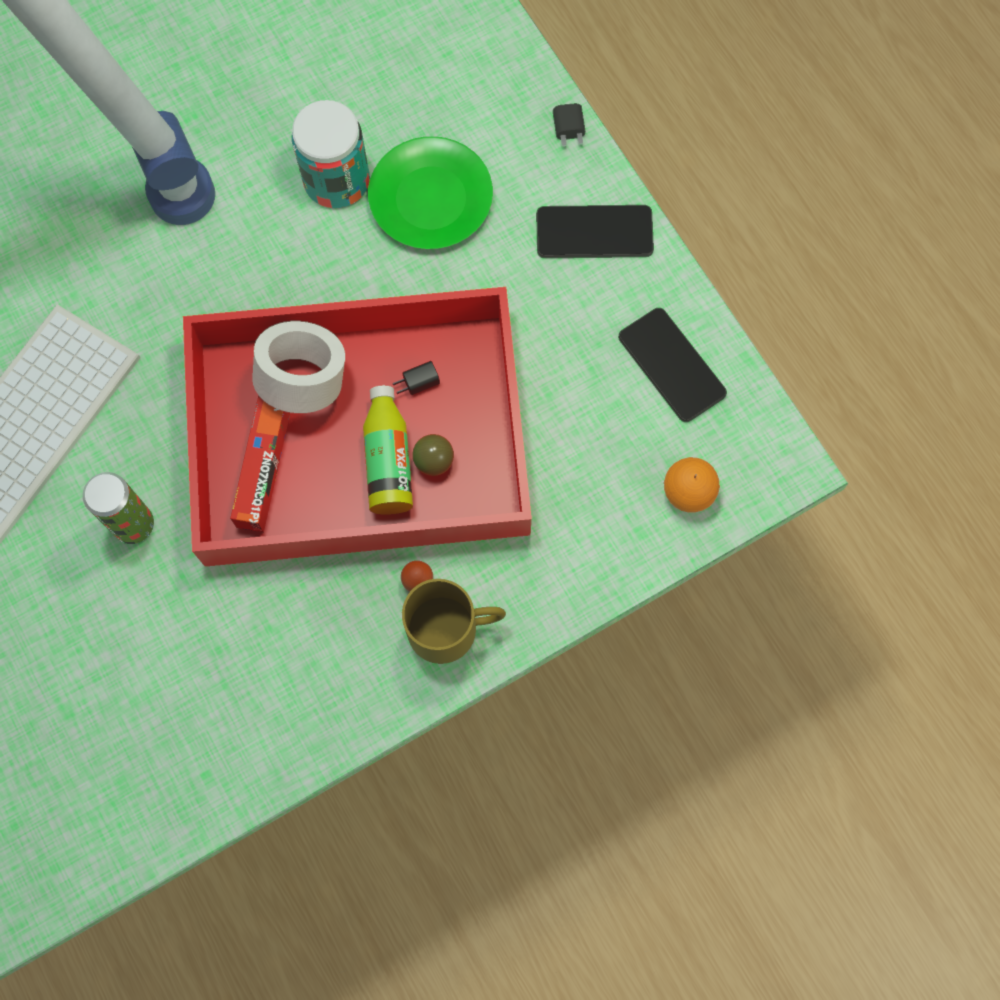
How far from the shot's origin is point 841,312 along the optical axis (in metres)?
2.59

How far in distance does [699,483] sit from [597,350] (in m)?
0.23

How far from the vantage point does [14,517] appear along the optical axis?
1782 mm

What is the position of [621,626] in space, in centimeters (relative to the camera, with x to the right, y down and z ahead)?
(20.3, 21.1, 242.8)

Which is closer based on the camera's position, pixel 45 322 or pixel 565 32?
pixel 45 322

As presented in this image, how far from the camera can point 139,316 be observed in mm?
1871

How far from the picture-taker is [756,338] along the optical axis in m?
2.57

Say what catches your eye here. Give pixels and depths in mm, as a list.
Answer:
- can [118,507]: 1661 mm
- ball [433,454]: 1761 mm

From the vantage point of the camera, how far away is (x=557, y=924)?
2294mm

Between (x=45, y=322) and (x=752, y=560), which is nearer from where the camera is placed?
(x=45, y=322)

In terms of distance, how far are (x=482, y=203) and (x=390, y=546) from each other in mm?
474

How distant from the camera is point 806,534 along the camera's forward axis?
8.110 feet

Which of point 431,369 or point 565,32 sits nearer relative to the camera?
point 431,369

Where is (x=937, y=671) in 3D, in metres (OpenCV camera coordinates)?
(0.723, 0.283, 2.405)

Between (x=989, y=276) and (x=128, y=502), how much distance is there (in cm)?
165.3

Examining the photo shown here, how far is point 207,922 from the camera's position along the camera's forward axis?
2.30 meters

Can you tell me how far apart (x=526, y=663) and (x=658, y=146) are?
129.1 centimetres

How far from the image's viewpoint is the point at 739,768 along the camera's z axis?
2362 mm
